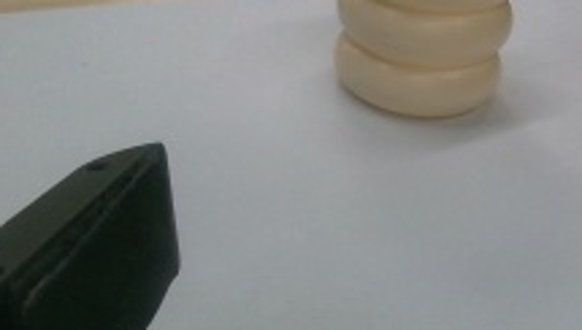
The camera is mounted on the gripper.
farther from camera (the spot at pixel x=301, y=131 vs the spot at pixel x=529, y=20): spot at pixel x=529, y=20
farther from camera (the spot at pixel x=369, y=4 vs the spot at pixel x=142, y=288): spot at pixel x=369, y=4
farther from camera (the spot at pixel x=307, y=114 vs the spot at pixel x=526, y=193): spot at pixel x=307, y=114
